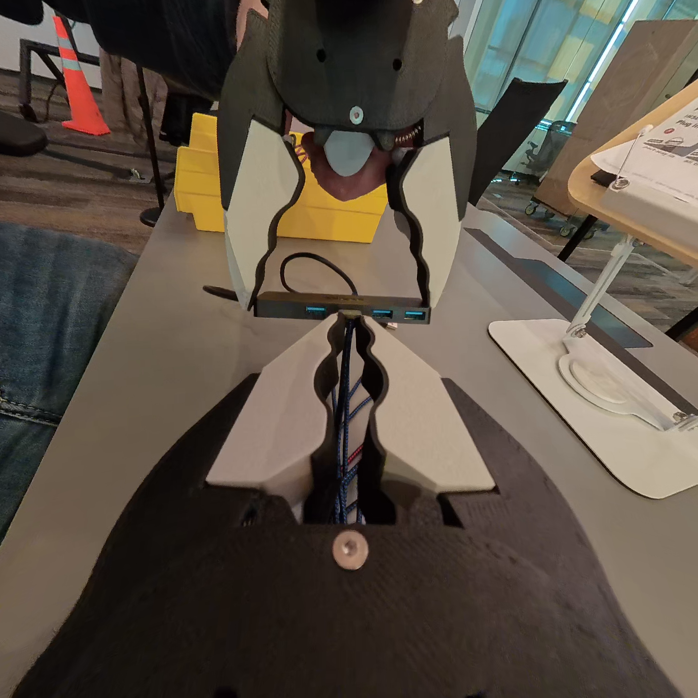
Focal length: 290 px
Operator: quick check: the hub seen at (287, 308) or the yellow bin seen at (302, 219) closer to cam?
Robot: the hub
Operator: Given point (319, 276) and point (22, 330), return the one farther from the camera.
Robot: point (319, 276)
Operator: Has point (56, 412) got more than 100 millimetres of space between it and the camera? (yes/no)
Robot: yes
